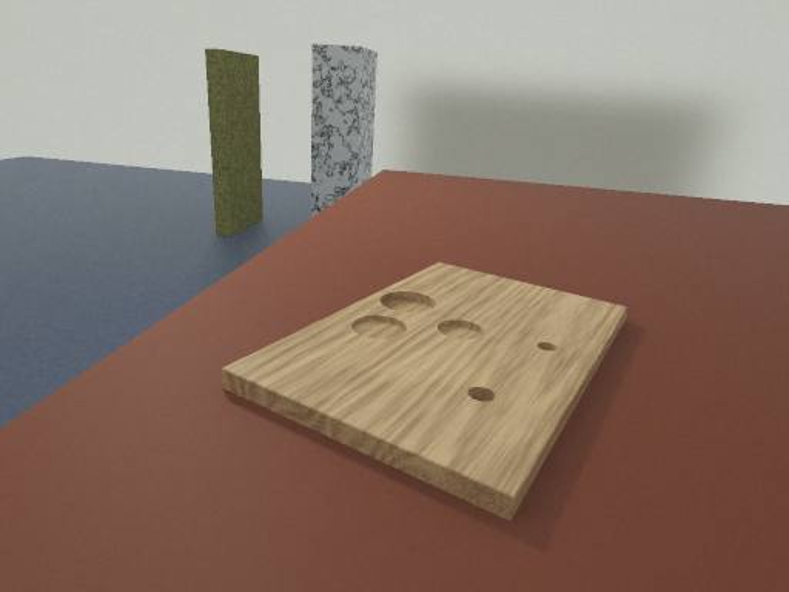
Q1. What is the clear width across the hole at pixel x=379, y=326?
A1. ~0.03 metres

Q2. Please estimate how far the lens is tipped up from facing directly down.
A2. ~69°

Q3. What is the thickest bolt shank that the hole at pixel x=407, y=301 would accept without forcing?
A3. ~0.03 metres

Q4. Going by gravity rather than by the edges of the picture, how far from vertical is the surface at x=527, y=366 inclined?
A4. ~90°

